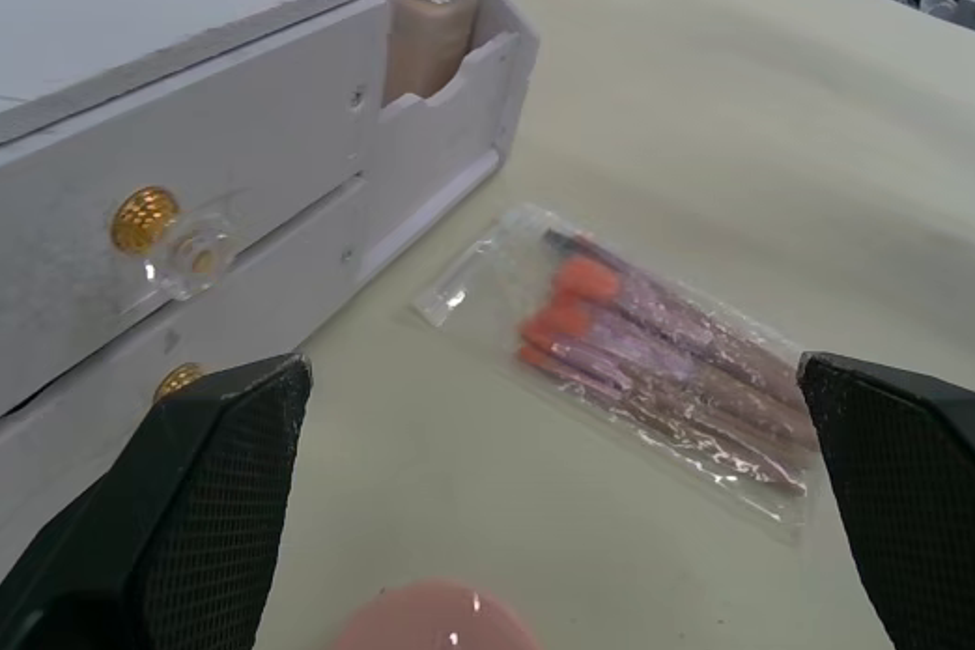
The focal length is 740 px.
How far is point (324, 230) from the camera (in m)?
0.207
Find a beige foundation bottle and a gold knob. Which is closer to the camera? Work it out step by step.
Beige foundation bottle: pixel (436, 14), depth ≈ 26.1 cm
Gold knob: pixel (148, 210), depth ≈ 13.7 cm
Comparison: 13.7 < 26.1
Answer: gold knob
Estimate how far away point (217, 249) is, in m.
0.159
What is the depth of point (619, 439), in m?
0.233
